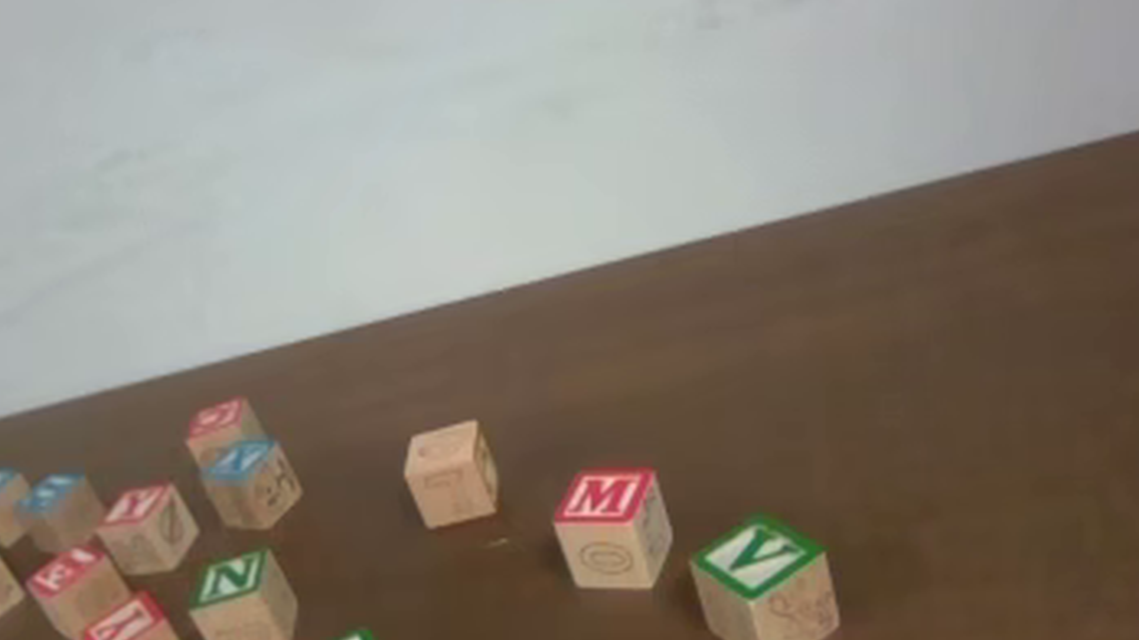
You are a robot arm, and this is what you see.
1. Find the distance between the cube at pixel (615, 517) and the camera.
Around 36cm
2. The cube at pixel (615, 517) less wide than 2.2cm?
No
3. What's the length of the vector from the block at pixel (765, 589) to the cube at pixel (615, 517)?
Around 7cm
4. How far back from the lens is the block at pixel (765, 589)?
Around 31cm
